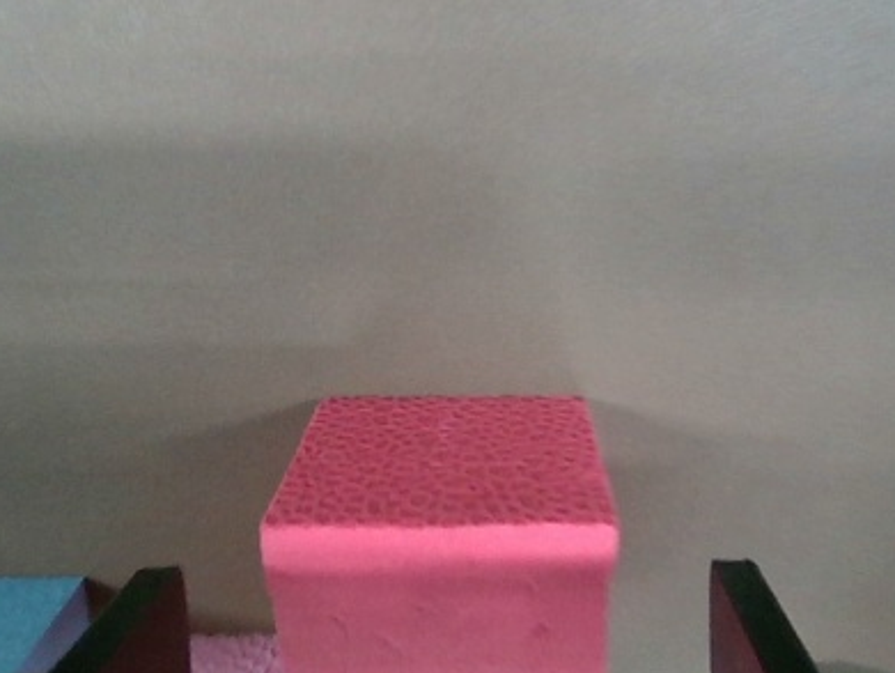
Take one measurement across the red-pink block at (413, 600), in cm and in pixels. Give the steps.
Actual size ≈ 5.4 cm
Opposite edges: (274, 600), (606, 600)
Apparent size = 606 - 274 = 332 px
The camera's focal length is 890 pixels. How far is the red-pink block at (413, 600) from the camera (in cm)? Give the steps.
Distance = focal length * actual size / apparent size = 890 * 5.4 / 332 = 14.5 cm
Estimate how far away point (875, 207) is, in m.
0.196
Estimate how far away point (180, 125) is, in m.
0.185
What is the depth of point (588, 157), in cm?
19.1
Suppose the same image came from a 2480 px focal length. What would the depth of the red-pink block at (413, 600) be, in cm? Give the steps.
Distance = focal length * actual size / apparent size = 2480 * 5.4 / 332 = 40.3 cm
